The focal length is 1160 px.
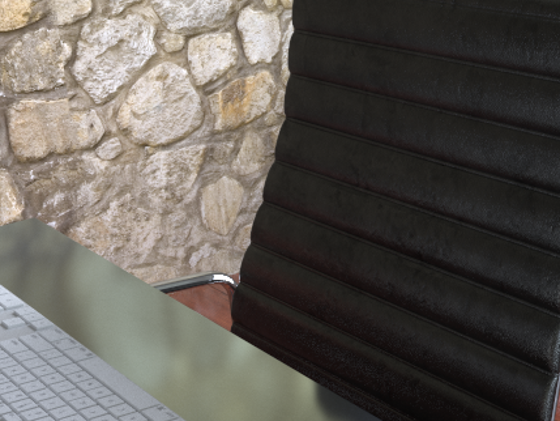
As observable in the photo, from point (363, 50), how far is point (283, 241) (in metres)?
0.25

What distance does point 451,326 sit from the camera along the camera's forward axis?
3.66 feet

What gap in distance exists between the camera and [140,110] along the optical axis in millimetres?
2899

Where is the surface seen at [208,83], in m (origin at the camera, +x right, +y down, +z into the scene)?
(-0.18, -0.33, 2.99)

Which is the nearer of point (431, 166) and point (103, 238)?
point (431, 166)

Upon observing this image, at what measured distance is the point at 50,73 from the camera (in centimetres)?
274

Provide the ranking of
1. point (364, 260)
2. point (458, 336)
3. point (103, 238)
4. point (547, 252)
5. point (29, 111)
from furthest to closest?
point (103, 238) → point (29, 111) → point (364, 260) → point (458, 336) → point (547, 252)

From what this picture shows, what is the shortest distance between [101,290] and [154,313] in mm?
91

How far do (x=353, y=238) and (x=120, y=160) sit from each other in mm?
1729

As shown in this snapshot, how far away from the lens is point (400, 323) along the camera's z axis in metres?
1.17

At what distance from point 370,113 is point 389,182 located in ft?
0.26

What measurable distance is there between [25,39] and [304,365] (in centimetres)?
162

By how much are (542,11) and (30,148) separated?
6.33 feet

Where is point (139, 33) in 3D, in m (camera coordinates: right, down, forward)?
(-0.34, -0.43, 2.84)

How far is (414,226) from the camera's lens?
45.9 inches

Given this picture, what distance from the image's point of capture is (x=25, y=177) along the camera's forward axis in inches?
109

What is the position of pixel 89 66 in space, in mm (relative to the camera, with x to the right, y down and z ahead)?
(-452, -344, 2789)

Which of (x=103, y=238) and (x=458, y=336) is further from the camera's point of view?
(x=103, y=238)

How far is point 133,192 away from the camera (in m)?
2.94

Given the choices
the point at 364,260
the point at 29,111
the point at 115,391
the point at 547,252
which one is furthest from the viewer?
the point at 29,111

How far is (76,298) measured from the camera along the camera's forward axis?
1189mm

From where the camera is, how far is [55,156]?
2.80 m
